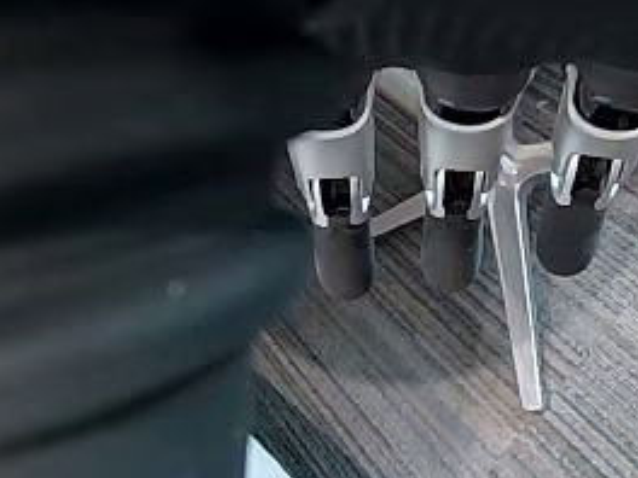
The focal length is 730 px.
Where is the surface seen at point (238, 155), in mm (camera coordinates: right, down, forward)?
(-6, -6, 61)

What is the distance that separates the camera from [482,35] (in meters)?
0.069

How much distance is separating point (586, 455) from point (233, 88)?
0.671 m

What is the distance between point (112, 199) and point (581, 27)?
0.045 meters

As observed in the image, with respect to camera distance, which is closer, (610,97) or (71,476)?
(71,476)

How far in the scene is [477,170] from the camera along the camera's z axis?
14.8cm

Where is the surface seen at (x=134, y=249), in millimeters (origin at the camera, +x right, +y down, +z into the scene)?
(-14, 1, 59)

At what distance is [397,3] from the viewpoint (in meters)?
0.064

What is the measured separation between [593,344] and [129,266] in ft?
2.215

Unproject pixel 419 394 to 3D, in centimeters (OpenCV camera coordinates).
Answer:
(11.0, 17.2, 78.8)

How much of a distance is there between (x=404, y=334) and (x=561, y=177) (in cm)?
69.4

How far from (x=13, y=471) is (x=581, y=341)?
26.68 inches

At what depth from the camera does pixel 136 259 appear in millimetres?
59

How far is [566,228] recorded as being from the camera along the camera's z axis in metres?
0.159

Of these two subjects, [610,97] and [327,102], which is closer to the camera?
[327,102]

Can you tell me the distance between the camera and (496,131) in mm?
139

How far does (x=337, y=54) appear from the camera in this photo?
64 millimetres

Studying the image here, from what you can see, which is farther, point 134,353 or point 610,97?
point 610,97

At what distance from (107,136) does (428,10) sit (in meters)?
0.030

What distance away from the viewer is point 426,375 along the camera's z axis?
79.0cm

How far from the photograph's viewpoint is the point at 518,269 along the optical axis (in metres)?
0.692
